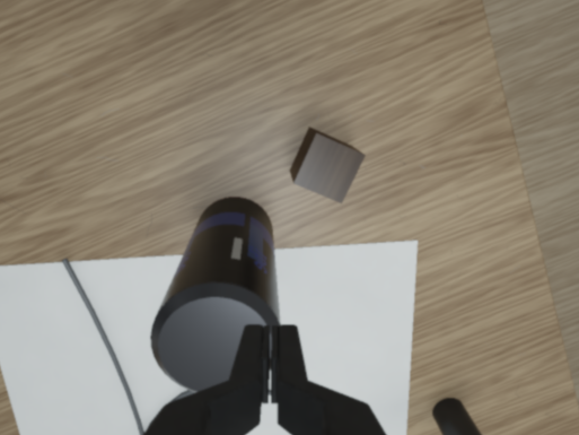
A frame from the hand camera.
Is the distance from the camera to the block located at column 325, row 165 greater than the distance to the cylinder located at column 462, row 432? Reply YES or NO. NO
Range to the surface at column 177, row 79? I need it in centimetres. Estimated at 25.8 centimetres.
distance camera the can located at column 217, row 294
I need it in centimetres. It's roughly 15.8 centimetres from the lens.
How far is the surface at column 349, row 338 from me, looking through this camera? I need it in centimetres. Its depth is about 32.6 centimetres.
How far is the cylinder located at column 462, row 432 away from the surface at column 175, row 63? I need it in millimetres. 339 millimetres or so.
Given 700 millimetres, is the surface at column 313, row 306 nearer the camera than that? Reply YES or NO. YES
